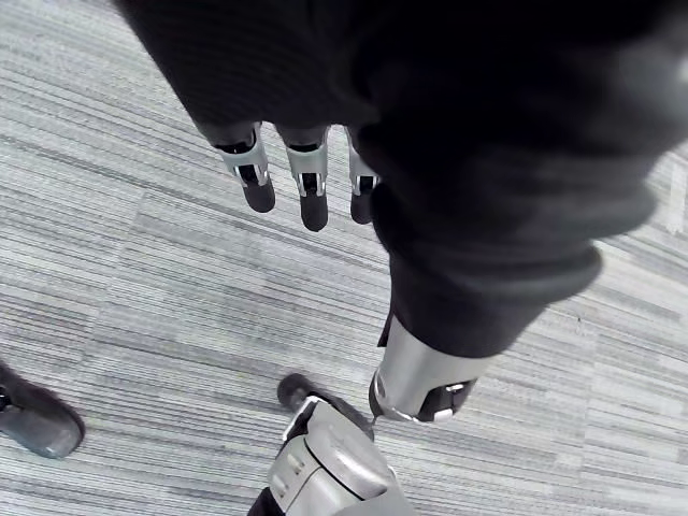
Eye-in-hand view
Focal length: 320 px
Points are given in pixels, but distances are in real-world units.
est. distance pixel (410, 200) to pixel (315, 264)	48.9 cm.
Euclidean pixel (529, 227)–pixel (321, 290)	49.6 cm.
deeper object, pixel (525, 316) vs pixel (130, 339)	Pixel (130, 339).
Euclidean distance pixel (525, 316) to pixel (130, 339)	55.2 cm.
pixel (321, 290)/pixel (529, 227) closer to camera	Pixel (529, 227).
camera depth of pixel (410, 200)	6.6 cm.
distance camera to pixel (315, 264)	55.0 cm.
